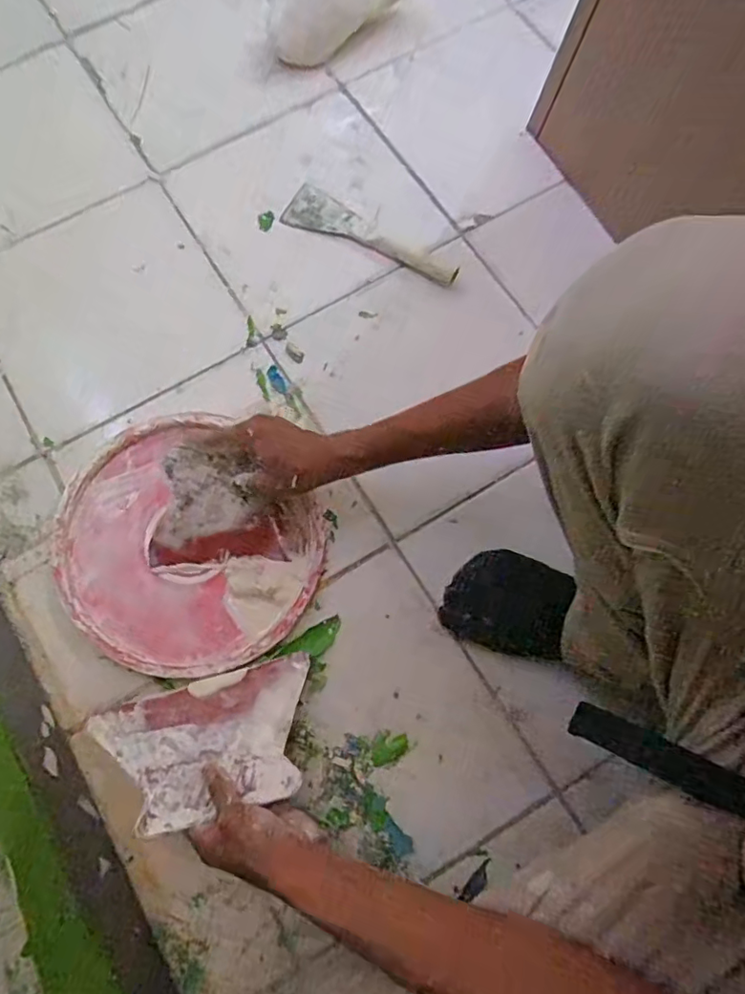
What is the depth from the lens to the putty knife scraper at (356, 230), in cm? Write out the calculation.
Edge pixels: (289, 202), (458, 269)
Actual size across the line of sight: about 23.0 cm
Size in pixels = sqrt((458 - 289)^2 + (269 - 202)^2) = 182 px
Focal length: about 560 px
Distance from the camera = focal length * actual size / size in pixels = 560 * 23.0 / 182 = 70.8 cm
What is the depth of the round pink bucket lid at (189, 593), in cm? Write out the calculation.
Edge pixels: (51, 545), (328, 545)
Actual size across the line of sight: about 30.2 cm
Size in pixels = 328 - 51 = 277 px
Distance from the camera = focal length * actual size / size in pixels = 560 * 30.2 / 277 = 61.1 cm
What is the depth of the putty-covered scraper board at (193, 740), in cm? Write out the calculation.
Edge pixels: (83, 731), (308, 662)
Actual size across the line of sight: about 22.0 cm
Size in pixels = sqrt((308 - 83)^2 + (731 - 662)^2) = 235 px
Distance from the camera = focal length * actual size / size in pixels = 560 * 22.0 / 235 = 52.4 cm
